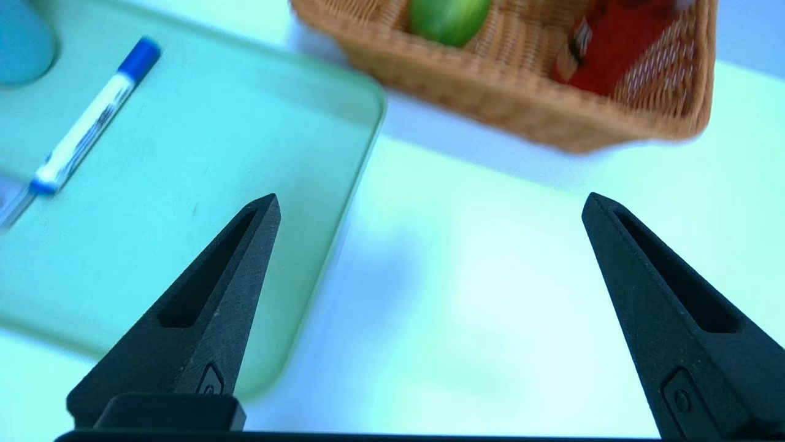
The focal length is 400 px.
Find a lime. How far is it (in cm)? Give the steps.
Position in the image: (445, 20)
Edges: (410, 23), (482, 23)
Span in the image = 482 − 410 = 72 px
Real span ≈ 5.7 cm
Depth = focal length × real span / span in the image = 400 × 5.7 / 72 = 31.7 cm
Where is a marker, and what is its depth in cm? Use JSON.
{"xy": [53, 174], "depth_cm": 27.6}
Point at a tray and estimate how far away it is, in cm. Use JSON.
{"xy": [246, 121], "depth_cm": 32.1}
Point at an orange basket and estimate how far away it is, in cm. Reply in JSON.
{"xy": [486, 80], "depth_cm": 25.5}
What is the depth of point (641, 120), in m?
0.252
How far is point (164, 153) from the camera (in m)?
0.305
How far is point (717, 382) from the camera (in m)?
0.065
